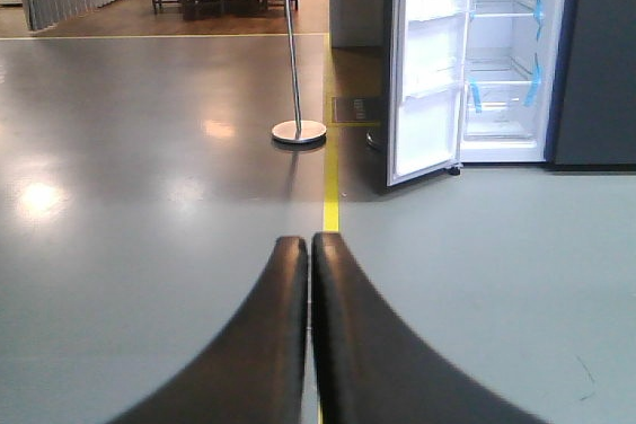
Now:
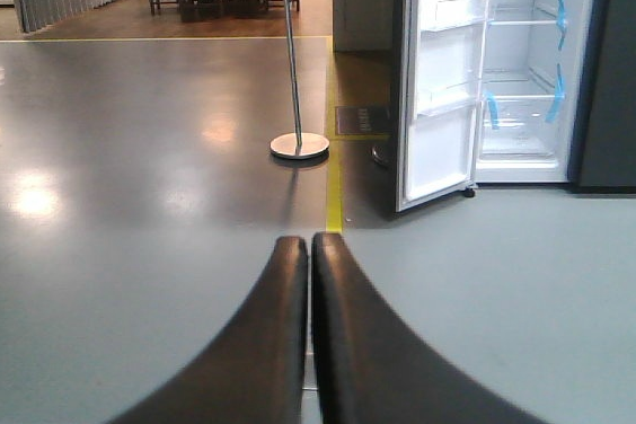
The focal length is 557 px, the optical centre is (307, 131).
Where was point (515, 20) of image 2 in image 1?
[497, 13]
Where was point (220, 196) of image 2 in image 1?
[226, 176]
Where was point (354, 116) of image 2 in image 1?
[350, 106]
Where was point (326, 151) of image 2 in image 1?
[324, 136]
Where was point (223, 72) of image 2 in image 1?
[225, 67]
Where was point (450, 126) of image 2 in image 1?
[436, 109]
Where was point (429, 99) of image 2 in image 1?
[415, 82]
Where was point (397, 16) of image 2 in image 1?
[387, 7]
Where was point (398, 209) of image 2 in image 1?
[389, 183]
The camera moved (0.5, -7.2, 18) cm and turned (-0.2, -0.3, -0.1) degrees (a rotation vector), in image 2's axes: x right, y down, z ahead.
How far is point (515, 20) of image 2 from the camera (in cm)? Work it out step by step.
Same point in image 1: (497, 13)
Lens distortion: small
With the camera's turn undone = (497, 13) rotated by (0.2, 0.3, 0.1) degrees = (501, 11)
Shift in x = 501 − 515 = -14 px
Pixels from centre = 501 − 307 = 194 px
Depth = (focal length × move right − pixels from centre × move ahead) ÷ shift = (557 × 0.5 − 194 × 18) ÷ (-14) = (278.5 − 3492) ÷ (-14) = -3213.5 ÷ (-14) = 229.5 cm
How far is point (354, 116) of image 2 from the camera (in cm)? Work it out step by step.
Same point in image 1: (350, 106)
Lens distortion: small
With the camera's turn undone = (350, 106) rotated by (0.2, 0.3, 0.1) degrees = (353, 104)
Shift in y = 104 − 116 = -12 px
Pixels from centre = 104 − 131 = -27 px
Depth = (focal length × move down − pixels from centre × move ahead) ÷ shift = (557 × (-7.2) − (-27) × 18) ÷ (-12) = (-4010.4 − (-486)) ÷ (-12) = -3524.4 ÷ (-12) = 293.7 cm
